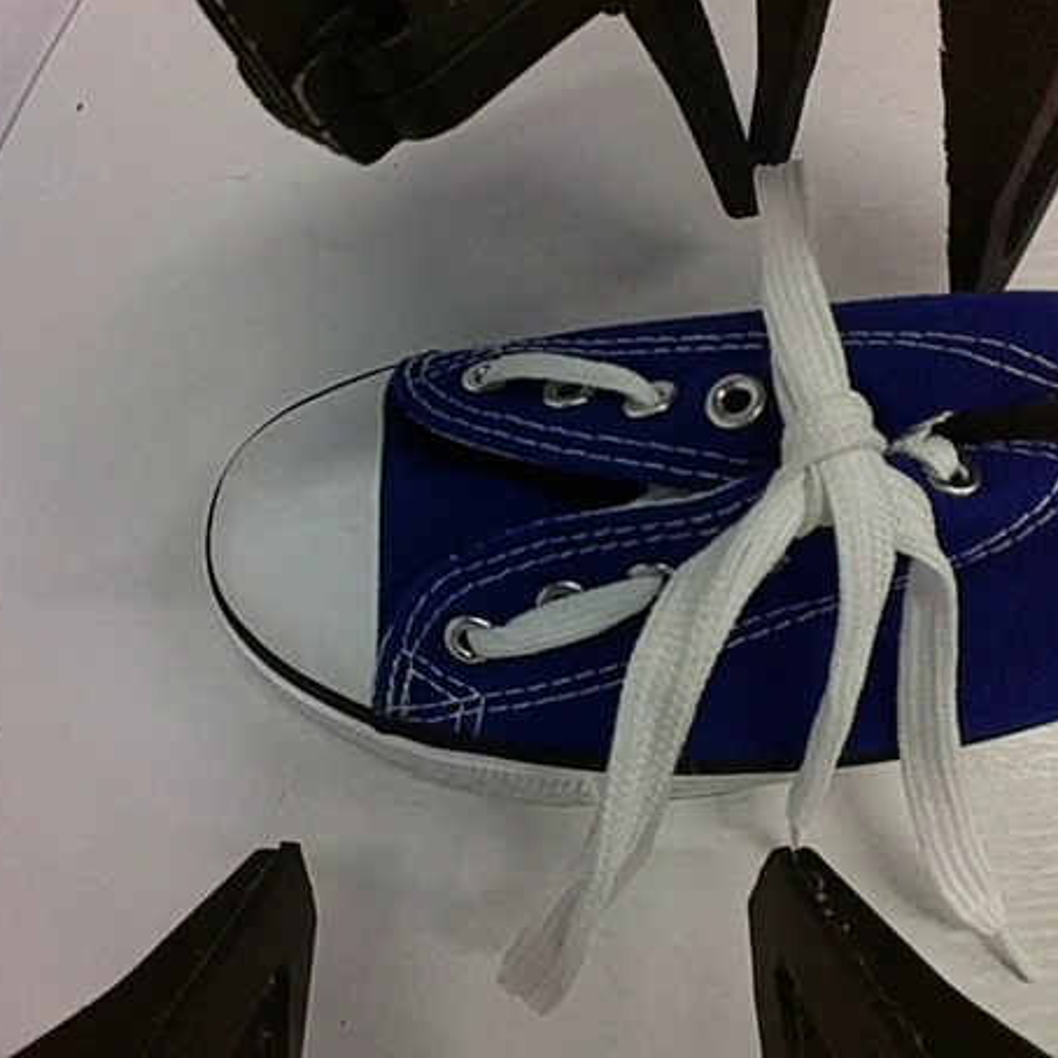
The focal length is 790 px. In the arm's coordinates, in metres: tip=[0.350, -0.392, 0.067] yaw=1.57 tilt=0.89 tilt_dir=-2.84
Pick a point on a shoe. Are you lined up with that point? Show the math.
Shoe: pixel (590, 567)
Going straight down, the gripper lands at: (650, 851)
Gap right in the picture ≈ 0.002 m
Gap up in the picture ≈ 0.048 m
Picture right, in the arm's axes = (cos(yaw), sin(yaw)) = (cos(1.57), sin(1.57)) = (0.001, 1.000)
Picture up, in the arm's axes = (-sin(yaw), cos(yaw)) = (-1.000, 0.001)
Move = gap right * picture right + gap up * picture up = 0.002 * (0.001, 1.000) + 0.048 * (-1.000, 0.001) = (-0.048, 0.002) m
Target = tip + move = (0.350, -0.392) + (-0.048, 0.002) = (0.302, -0.390) m
Length of the move = sqrt((-0.048)^2 + 0.002^2) = 0.048 m
Lined up (within 0.02 m)? 0.048 >= 0.02, so no
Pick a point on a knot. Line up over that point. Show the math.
Knot: pixel (833, 427)
Going straight down, the gripper lands at: (650, 851)
Gap right in the picture ≈ 0.042 m
Gap up in the picture ≈ 0.056 m
Picture right, in the arm's axes = (cos(yaw), sin(yaw)) = (cos(1.57), sin(1.57)) = (0.001, 1.000)
Picture up, in the arm's axes = (-sin(yaw), cos(yaw)) = (-1.000, 0.001)
Move = gap right * picture right + gap up * picture up = 0.042 * (0.001, 1.000) + 0.056 * (-1.000, 0.001) = (-0.056, 0.042) m
Target = tip + move = (0.350, -0.392) + (-0.056, 0.042) = (0.294, -0.350) m
Length of the move = sqrt((-0.056)^2 + 0.042^2) = 0.070 m
Lined up before moving (within 0.02 m)? 0.070 >= 0.02, so no
